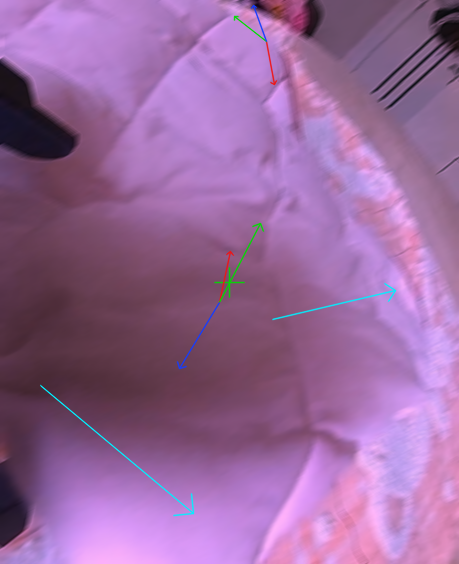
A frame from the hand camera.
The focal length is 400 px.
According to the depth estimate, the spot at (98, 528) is 7 cm from the camera.
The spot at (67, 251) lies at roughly 11 cm from the camera.
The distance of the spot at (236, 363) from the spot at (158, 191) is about 7 cm.
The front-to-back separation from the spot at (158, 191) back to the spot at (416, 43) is 249 cm.
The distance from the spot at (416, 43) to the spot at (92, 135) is 356 cm.
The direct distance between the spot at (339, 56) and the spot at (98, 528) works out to 382 cm.
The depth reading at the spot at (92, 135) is 14 cm.
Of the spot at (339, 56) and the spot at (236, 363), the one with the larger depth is the spot at (339, 56).
